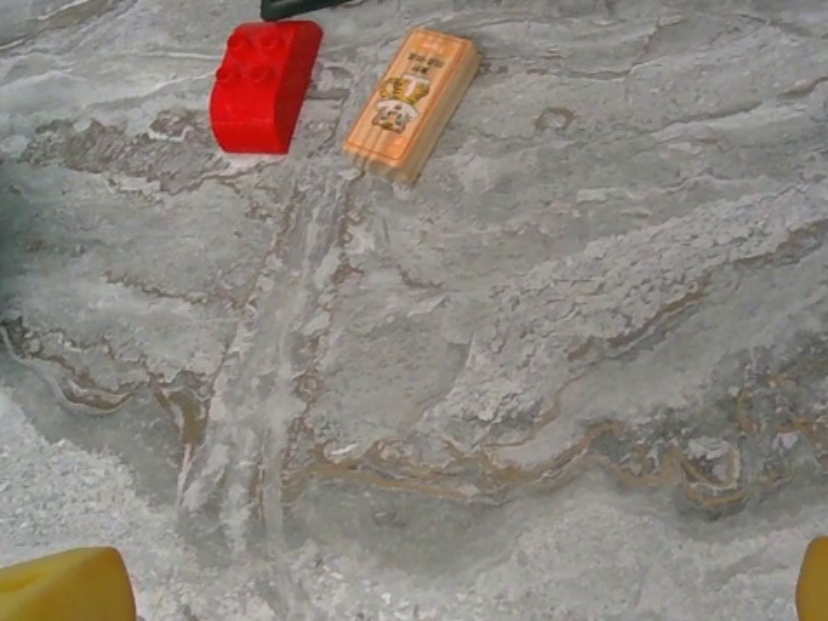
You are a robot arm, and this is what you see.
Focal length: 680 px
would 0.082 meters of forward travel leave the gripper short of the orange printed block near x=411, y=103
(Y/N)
Y
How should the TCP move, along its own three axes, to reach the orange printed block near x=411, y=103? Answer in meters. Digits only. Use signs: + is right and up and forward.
-0.018, 0.036, 0.202
